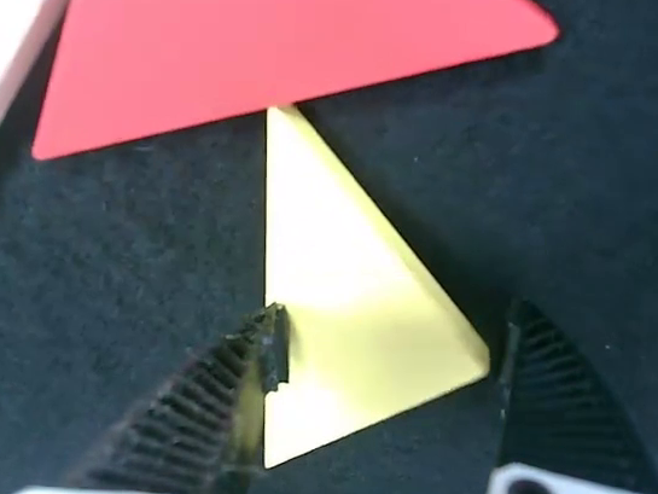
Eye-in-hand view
Checking: how far is the spot at pixel (310, 73) from my camera right now? Give it in cm. Say it as you would aloud.
nine centimetres
If you measured from the camera, would the spot at pixel (175, 178) or the spot at pixel (519, 451) be closer?
the spot at pixel (519, 451)
The spot at pixel (234, 22) vs the spot at pixel (110, 311): is the first one nearer the camera?
yes
Guess how far the spot at pixel (234, 45) is from the lens. Give it in cm. Say it as you would aloud.
nine centimetres
Estimate the camera's range to the spot at pixel (145, 115). Give it in cm. Say it as you would aloud.
ten centimetres
Say how far the spot at pixel (145, 115) is from the spot at pixel (519, 451). Give it in cm. Say it as you would aloud.
eight centimetres
